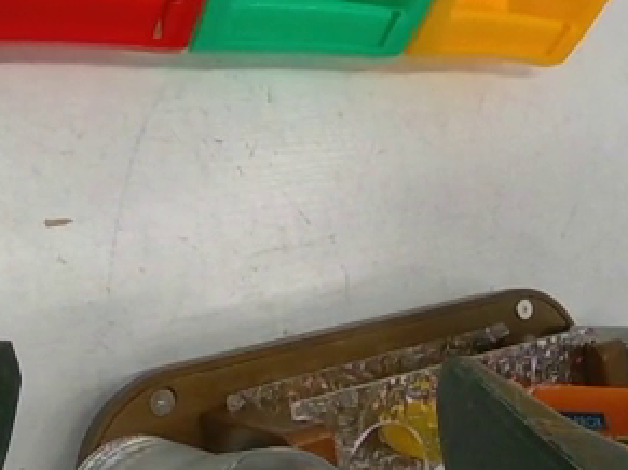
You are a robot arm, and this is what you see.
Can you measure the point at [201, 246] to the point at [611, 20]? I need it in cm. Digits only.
34.3
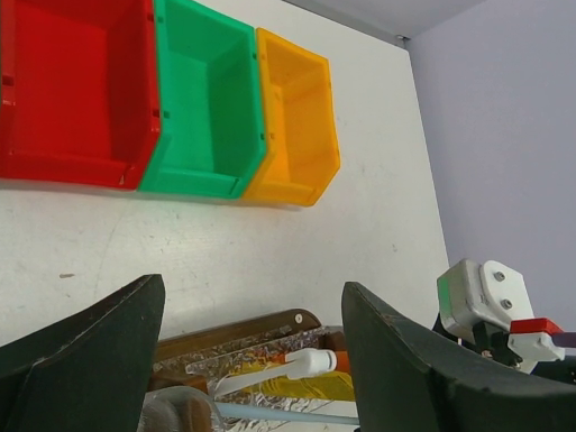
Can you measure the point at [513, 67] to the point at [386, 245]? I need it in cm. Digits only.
40.3
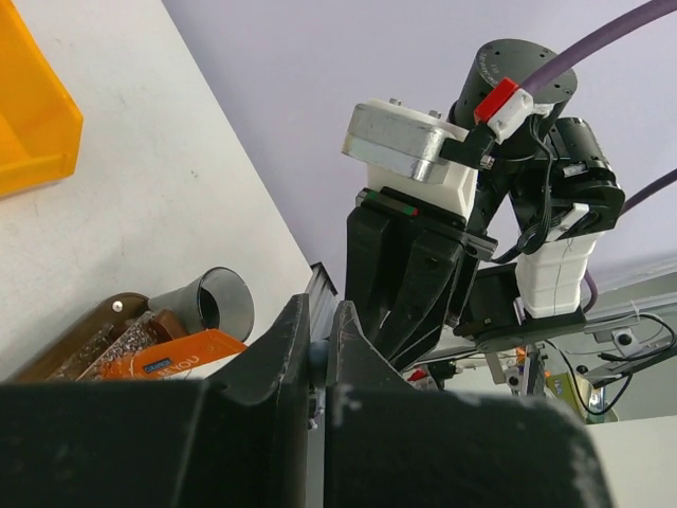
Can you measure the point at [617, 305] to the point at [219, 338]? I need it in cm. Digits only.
86.3
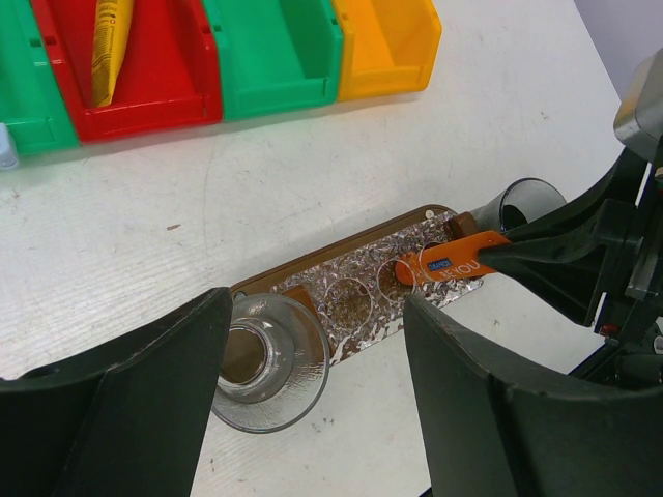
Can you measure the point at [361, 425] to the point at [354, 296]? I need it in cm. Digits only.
16.0
